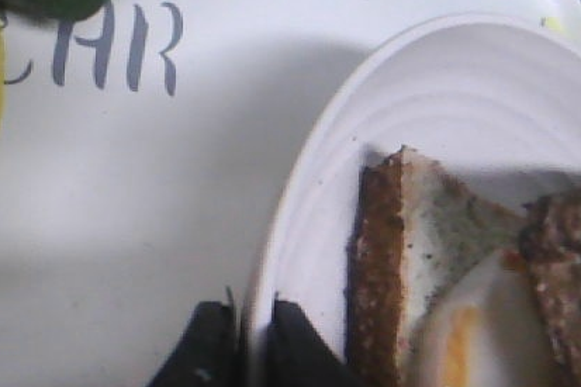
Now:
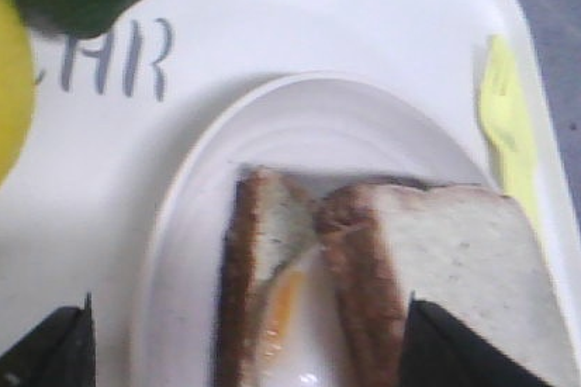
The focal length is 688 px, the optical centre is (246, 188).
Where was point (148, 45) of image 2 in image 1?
[154, 33]
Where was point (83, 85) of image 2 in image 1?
[79, 78]
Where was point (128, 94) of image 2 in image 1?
[134, 88]
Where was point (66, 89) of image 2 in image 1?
[58, 82]
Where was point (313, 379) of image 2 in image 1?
out of view
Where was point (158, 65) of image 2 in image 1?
[167, 54]
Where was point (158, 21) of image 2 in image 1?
[164, 6]
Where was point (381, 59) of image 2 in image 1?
hidden
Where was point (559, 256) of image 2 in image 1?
out of view
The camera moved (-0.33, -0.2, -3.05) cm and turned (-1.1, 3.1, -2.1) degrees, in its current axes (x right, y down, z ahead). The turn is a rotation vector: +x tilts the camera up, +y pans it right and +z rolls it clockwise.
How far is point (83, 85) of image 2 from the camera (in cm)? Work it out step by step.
In image 1: (79, 78)
Lens distortion: small
Without the rotation = (79, 78) rotated by (1.1, -3.1, 2.1) degrees = (43, 56)
Shift in x = 43 - 83 = -40 px
Pixels from centre = 43 - 246 = -203 px
Depth = (focal length · move right - pixels from centre · move ahead) / shift = (688 · (-0.33) - (-203) · (-3.05)) / (-40) = (-227.04 - 619.15) / (-40) = -846.19 / (-40) = 21.2 cm
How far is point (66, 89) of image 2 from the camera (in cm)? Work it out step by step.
In image 1: (58, 82)
Lens distortion: small
Without the rotation = (58, 82) rotated by (1.1, -3.1, 2.1) degrees = (21, 59)
Shift in x = 21 - 66 = -45 px
Pixels from centre = 21 - 246 = -225 px
Depth = (focal length · move right - pixels from centre · move ahead) / shift = (688 · (-0.33) - (-225) · (-3.05)) / (-45) = (-227.04 - 686.25) / (-45) = -913.29 / (-45) = 20.3 cm
